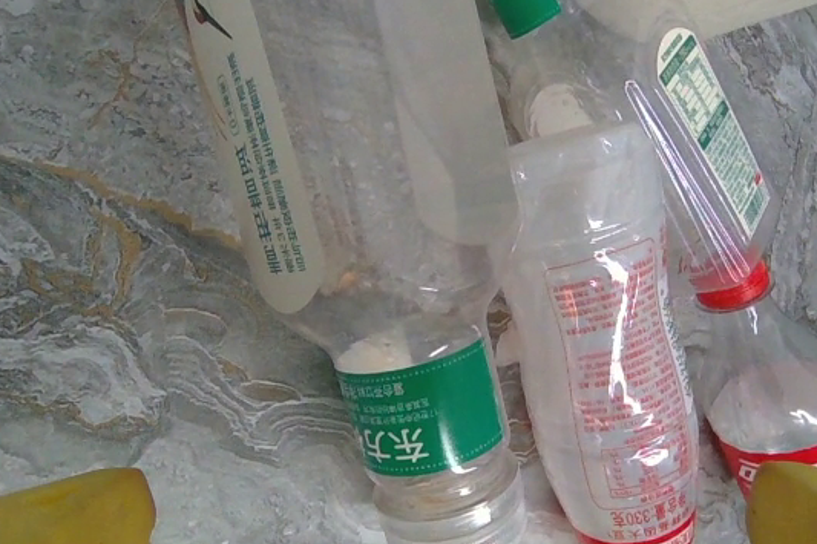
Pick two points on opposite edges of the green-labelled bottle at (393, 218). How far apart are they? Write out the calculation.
Real size ~ 6.6 cm
Edge pixels: (248, 256), (510, 189)
Apparent size = sqrt((510 - 248)**2 + (256 - 189)**2) = 270 px
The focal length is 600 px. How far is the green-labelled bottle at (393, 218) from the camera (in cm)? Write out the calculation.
Depth = focal length * real size / apparent size = 600 * 6.6 / 270 = 14.7 cm
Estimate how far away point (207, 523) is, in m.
0.154
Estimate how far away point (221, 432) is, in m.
0.158
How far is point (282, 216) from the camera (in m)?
0.126
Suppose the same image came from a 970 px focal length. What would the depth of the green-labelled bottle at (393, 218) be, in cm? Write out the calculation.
Depth = focal length * real size / apparent size = 970 * 6.6 / 270 = 23.7 cm
